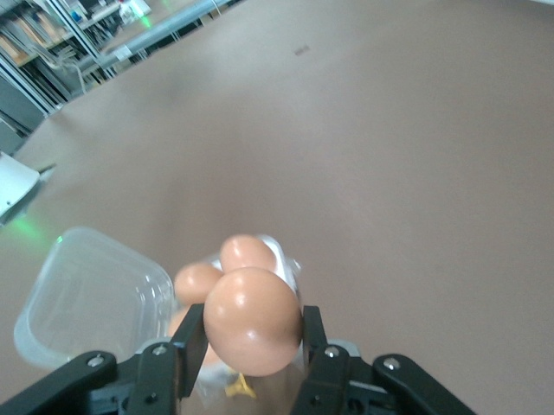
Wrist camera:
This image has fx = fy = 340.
The depth at the surface at (164, 157) is 58.5 centimetres.
The real-world distance between the surface at (382, 86) and the surface at (245, 165) is approximately 21.6 centimetres.
The surface at (245, 165) is at a depth of 46.2 centimetres.
Comparing the surface at (373, 305) and the surface at (382, 86), the smaller distance from the camera belongs to the surface at (373, 305).
The surface at (220, 295) is at a depth of 14.6 centimetres.
The surface at (373, 305) and the surface at (299, 399) are 18.0 centimetres apart.
The surface at (299, 399) lies at roughly 9.0 centimetres from the camera.
